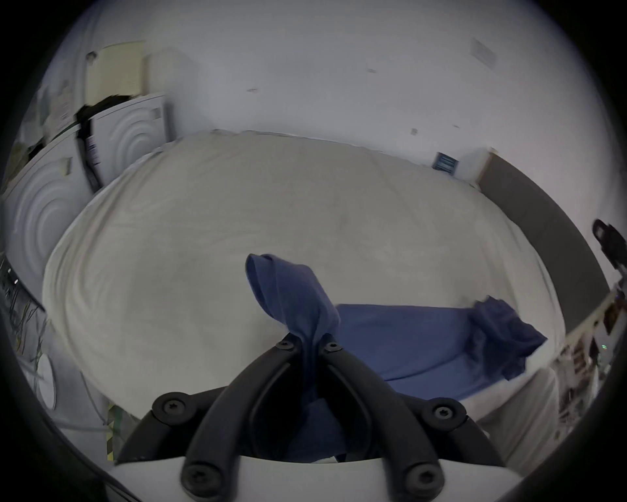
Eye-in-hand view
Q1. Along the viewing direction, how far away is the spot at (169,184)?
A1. ~40.6 cm

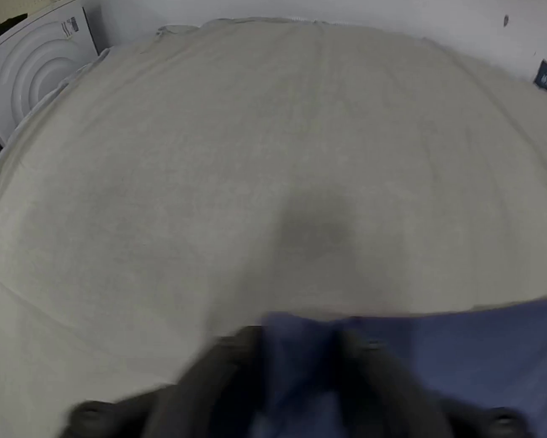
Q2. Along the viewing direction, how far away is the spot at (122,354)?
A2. ~10.7 cm

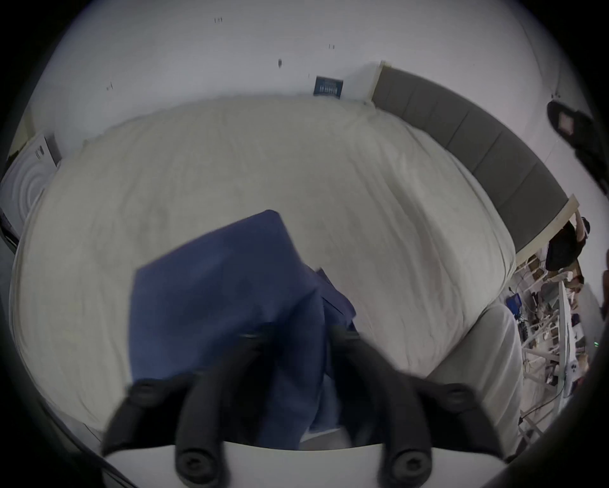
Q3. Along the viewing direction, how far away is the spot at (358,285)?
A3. ~21.6 cm

